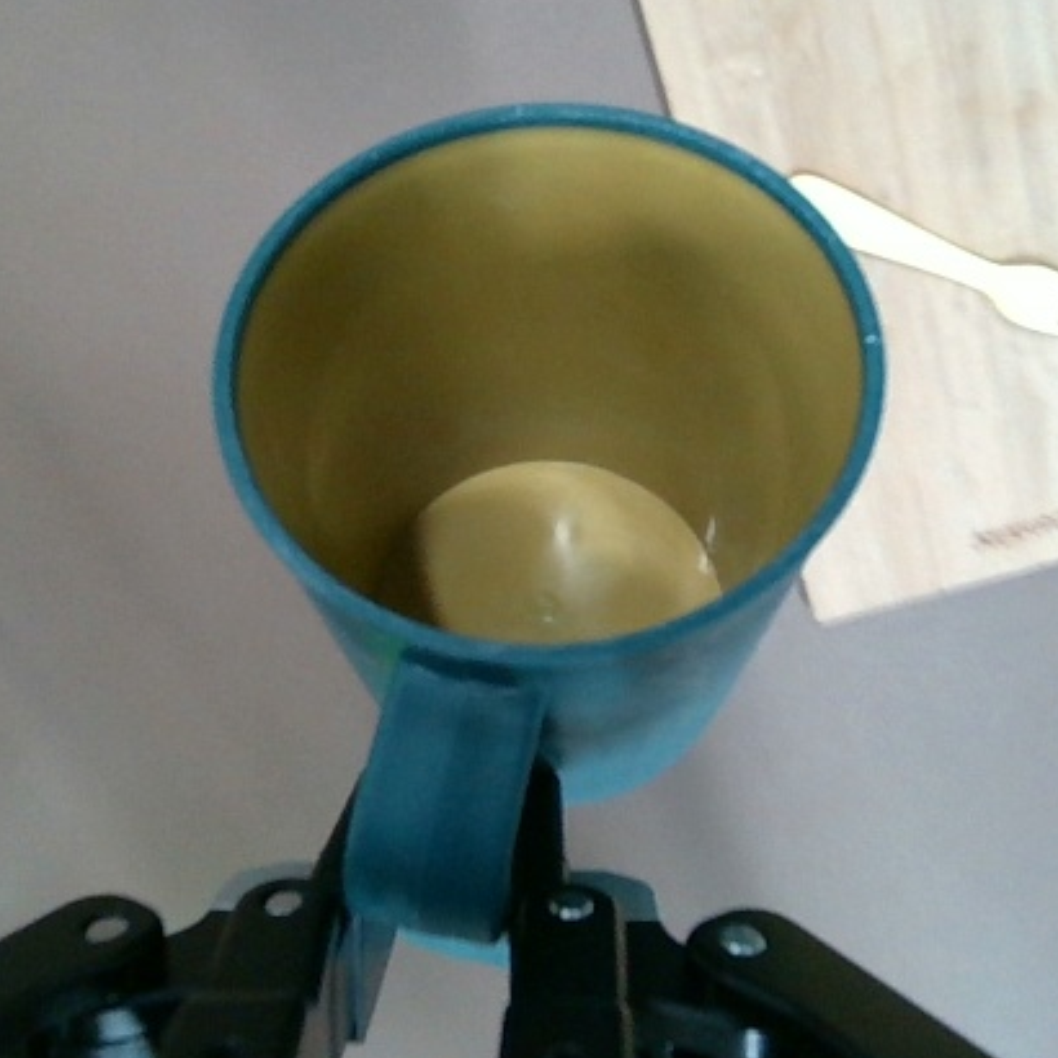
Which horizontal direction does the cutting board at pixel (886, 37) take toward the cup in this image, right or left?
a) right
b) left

b

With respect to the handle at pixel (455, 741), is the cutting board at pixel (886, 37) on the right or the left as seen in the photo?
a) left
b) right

b

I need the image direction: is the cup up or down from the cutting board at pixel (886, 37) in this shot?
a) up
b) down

b

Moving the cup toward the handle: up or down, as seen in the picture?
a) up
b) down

b

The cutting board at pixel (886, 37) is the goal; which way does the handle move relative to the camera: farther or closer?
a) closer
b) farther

b

